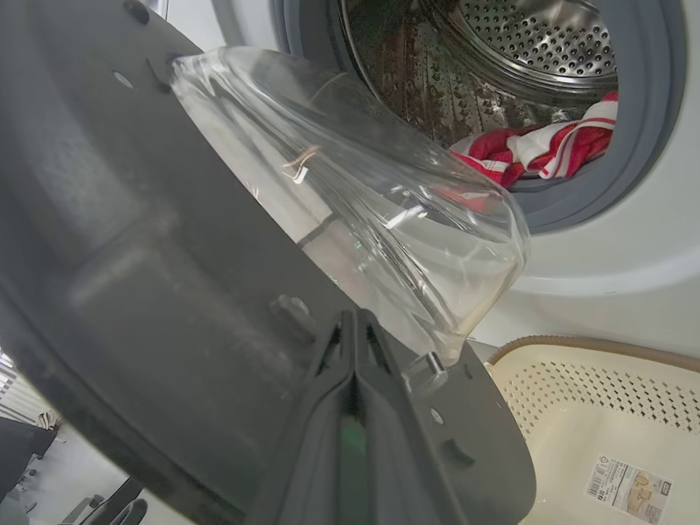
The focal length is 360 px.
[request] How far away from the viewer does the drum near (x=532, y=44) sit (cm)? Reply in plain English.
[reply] The distance from the camera to the drum near (x=532, y=44) is 45.8 centimeters.
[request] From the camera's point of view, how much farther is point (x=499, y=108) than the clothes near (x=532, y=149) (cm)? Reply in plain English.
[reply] Taking the clothes near (x=532, y=149) as the reference, point (x=499, y=108) is farther away by 11.9 centimeters.
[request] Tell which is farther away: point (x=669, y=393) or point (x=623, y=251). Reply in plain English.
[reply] Of point (x=669, y=393) and point (x=623, y=251), the more distant from the viewpoint is point (x=669, y=393).
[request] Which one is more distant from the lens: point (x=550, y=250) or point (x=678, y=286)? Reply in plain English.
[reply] Between point (x=550, y=250) and point (x=678, y=286), the one lying at greater depth is point (x=550, y=250).
